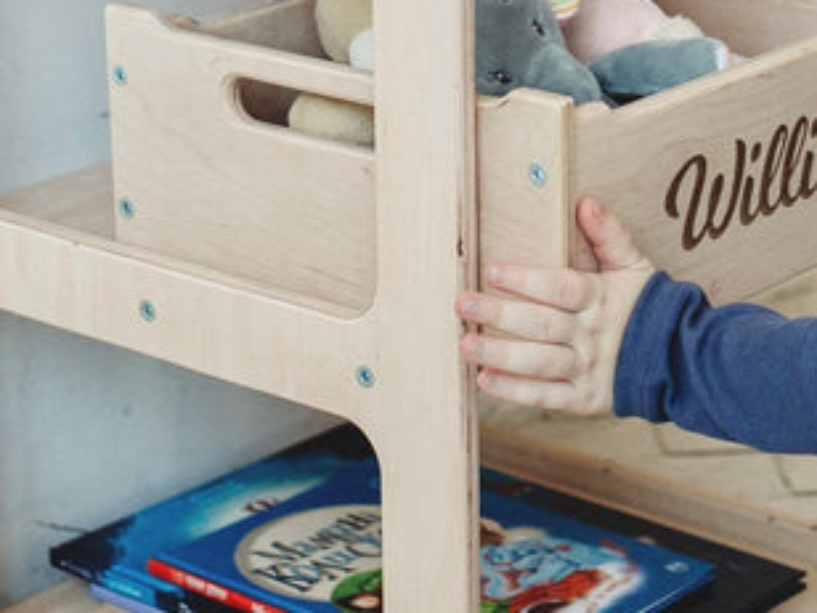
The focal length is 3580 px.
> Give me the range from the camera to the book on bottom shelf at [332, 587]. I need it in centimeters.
about 170.2 cm
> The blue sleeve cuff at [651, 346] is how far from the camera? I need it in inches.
about 57.9 in
